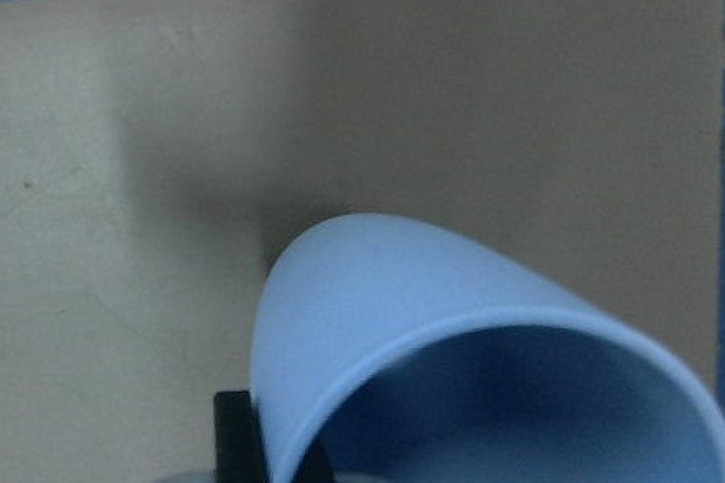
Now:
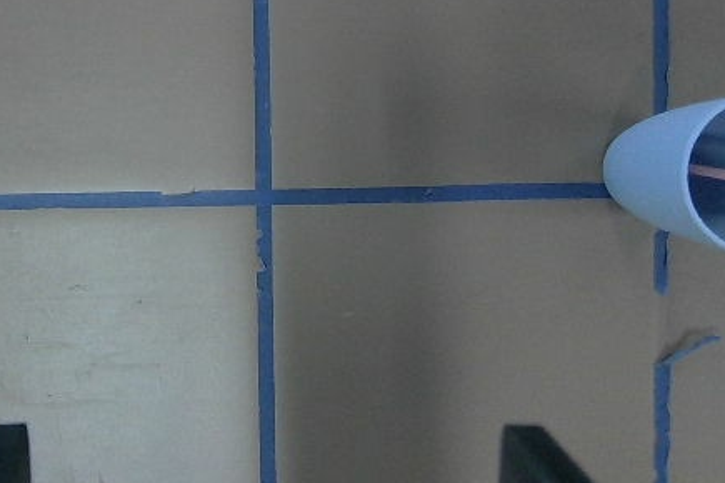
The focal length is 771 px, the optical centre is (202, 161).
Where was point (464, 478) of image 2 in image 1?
out of view
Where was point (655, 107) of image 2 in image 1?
out of view
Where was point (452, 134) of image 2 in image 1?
out of view
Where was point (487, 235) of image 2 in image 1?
out of view
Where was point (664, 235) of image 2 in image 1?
out of view
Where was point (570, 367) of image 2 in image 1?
out of view
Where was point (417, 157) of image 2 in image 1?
out of view
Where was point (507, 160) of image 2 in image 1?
out of view
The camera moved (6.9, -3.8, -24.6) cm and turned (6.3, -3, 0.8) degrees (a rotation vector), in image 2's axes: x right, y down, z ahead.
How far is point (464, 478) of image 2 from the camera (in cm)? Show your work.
Same point in image 1: out of view, so can't triangulate
Depth by eye: about 47.9 cm
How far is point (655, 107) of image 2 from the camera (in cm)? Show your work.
Same point in image 1: out of view, so can't triangulate
Depth by eye: about 46.7 cm
